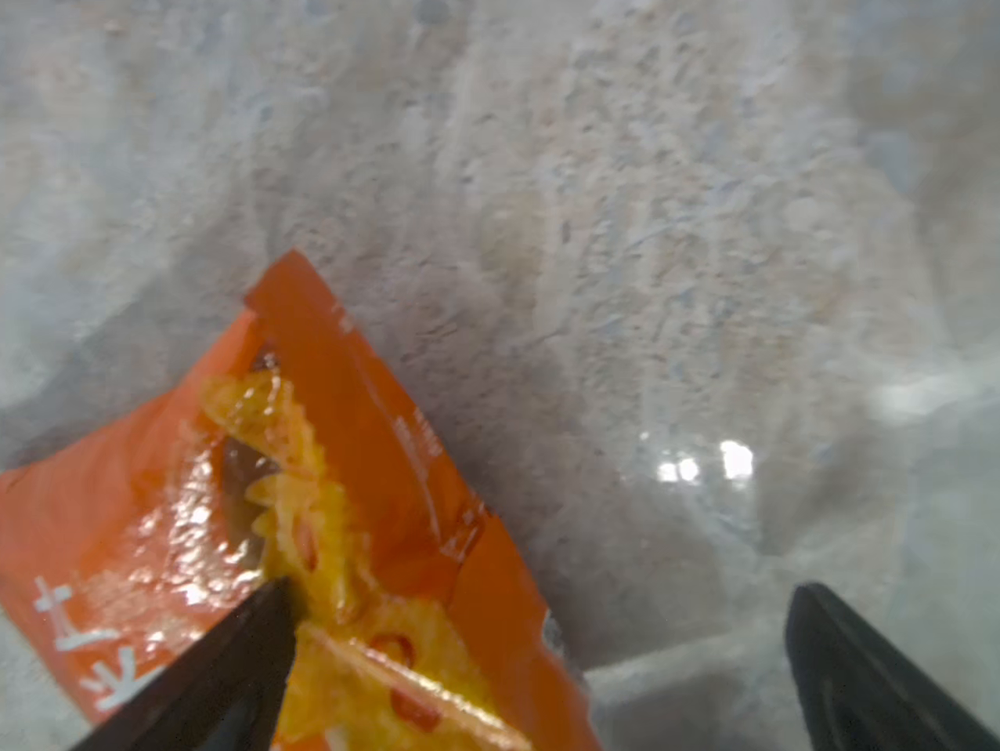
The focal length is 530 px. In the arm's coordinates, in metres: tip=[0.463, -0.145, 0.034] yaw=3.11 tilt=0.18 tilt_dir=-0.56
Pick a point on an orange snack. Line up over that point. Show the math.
Orange snack: pixel (156, 549)
Where the gripper would land: (552, 613)
Error right in the picture ≈ -0.065 m
Error up in the picture ≈ 0.014 m
Picture right, in the arm's axes = (cos(yaw), sin(yaw)) = (cos(3.11), sin(3.11)) = (-1.000, 0.032)
Picture up, in the arm's axes = (-sin(yaw), cos(yaw)) = (-0.032, -1.000)
Move = error right · picture right + error up · picture up = -0.065 · (-1.000, 0.032) + 0.014 · (-0.032, -1.000) = (0.065, -0.016) m
Goal = tip + move = (0.463, -0.145) + (0.065, -0.016) = (0.528, -0.161) m
Length of the move = √(0.065² + (-0.016)²) = 0.067 m
Lined up already (within 0.02 m)? 0.067 ≥ 0.02, so no
